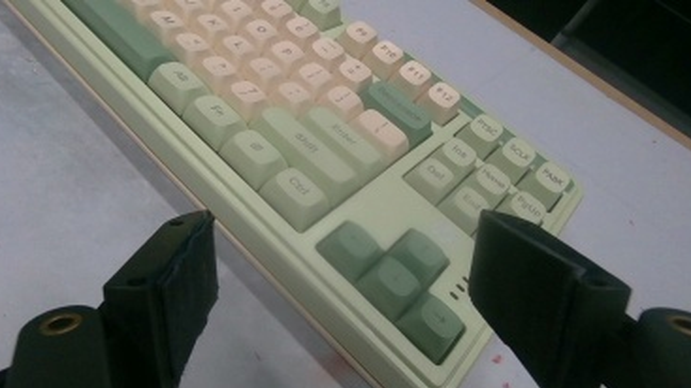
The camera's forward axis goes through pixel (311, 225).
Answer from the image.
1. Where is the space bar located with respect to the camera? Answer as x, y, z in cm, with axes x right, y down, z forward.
(-8.9, -9.0, 17.8)
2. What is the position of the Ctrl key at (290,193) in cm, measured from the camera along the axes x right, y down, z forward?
(-0.8, -1.2, 15.0)
